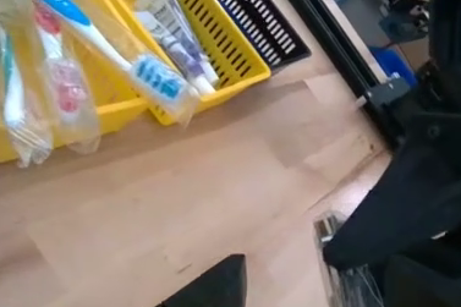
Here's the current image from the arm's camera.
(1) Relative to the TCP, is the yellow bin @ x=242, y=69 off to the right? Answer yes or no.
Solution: No.
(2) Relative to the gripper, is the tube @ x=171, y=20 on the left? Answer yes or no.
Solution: Yes.
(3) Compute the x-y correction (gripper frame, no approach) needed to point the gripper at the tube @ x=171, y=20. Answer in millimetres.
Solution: 112 mm left / 93 mm up.
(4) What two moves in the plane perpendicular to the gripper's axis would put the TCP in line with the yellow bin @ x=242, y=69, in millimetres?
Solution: 48 mm left / 50 mm up.
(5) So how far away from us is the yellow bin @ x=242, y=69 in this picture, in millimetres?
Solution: 373 mm.
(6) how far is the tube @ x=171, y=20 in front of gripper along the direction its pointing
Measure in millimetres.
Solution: 298 mm.
